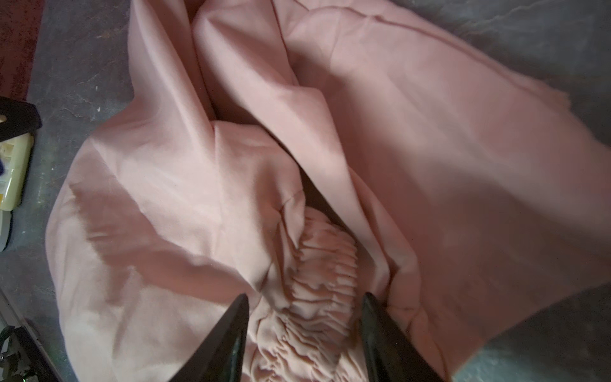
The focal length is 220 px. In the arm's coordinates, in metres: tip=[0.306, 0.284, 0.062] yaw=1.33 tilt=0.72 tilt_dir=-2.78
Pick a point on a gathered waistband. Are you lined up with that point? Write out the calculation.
Gathered waistband: pixel (324, 281)
Going straight down, the gripper lands at: (300, 307)
Error right in the image ≈ 0.009 m
Error up in the image ≈ 0.010 m
Image right, in the arm's axes = (cos(yaw), sin(yaw)) = (cos(1.33), sin(1.33)) = (0.238, 0.971)
Image up, in the arm's axes = (-sin(yaw), cos(yaw)) = (-0.971, 0.238)
Move = error right × image right + error up × image up = 0.009 × (0.238, 0.971) + 0.010 × (-0.971, 0.238) = (-0.008, 0.011) m
Goal = tip + move = (0.306, 0.284) + (-0.008, 0.011) = (0.298, 0.295) m
Length of the move = √((-0.008)² + 0.011²) = 0.014 m
Lined up (within 0.02 m)? 0.014 < 0.02, so yes
